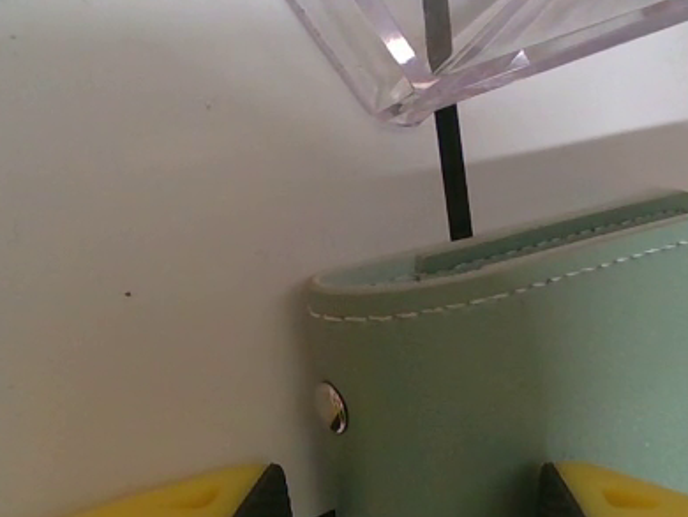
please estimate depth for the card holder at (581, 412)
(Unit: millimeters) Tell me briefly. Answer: The card holder at (581, 412) has a depth from the camera of 93 mm.
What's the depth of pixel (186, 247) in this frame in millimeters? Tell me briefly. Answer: From the lens, pixel (186, 247) is about 85 mm away.
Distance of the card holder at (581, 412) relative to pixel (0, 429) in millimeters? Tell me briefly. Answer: The real-world distance between pixel (0, 429) and the card holder at (581, 412) is approximately 71 mm.
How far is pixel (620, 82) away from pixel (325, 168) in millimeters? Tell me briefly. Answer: The 3D distance between pixel (620, 82) and pixel (325, 168) comes to 55 mm.
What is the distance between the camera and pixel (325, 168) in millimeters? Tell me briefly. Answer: The camera is separated from pixel (325, 168) by 91 mm.
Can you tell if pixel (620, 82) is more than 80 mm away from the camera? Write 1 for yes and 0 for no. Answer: 1
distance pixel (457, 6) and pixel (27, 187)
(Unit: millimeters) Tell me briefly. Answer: Going straight from pixel (457, 6) to pixel (27, 187) covers 59 mm.
